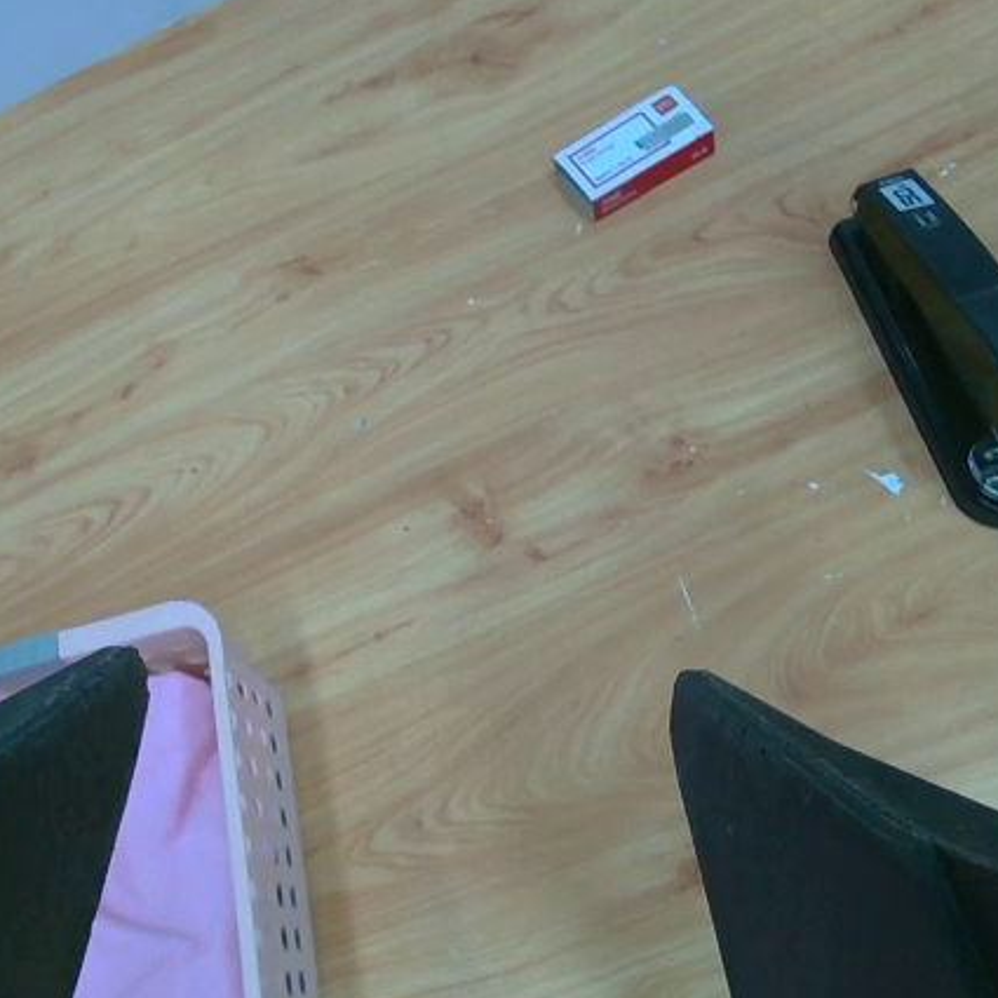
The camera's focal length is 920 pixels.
The sideways correction needed to align the end effector with the small red-and-white box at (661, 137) is 11.6 cm to the right.
The sideways correction needed to align the end effector with the white label at (905, 196) is 19.7 cm to the right.
The sideways correction needed to align the end effector with the pink perforated basket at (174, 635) is 8.7 cm to the left.
